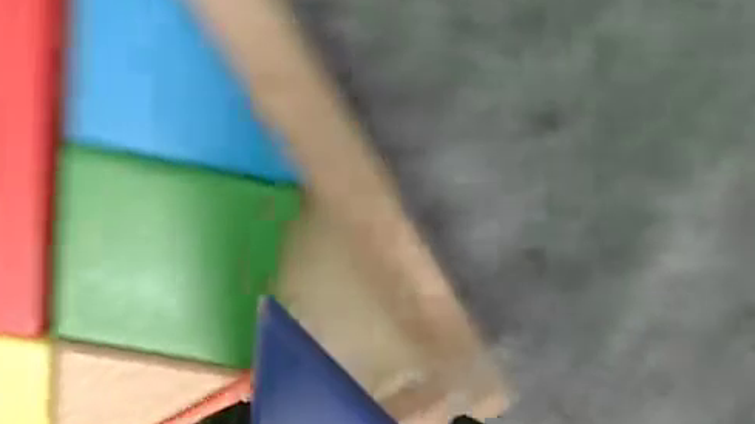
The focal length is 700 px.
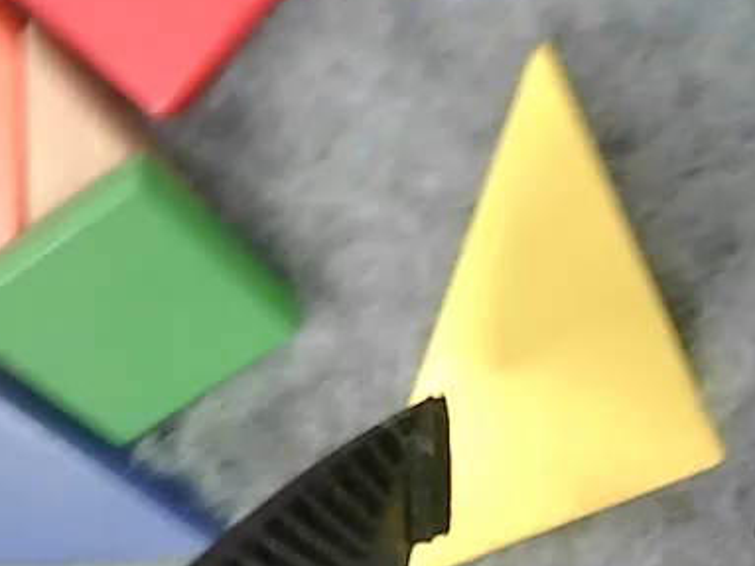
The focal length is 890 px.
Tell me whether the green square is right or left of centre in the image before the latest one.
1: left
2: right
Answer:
1
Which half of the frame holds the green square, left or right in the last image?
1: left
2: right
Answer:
1
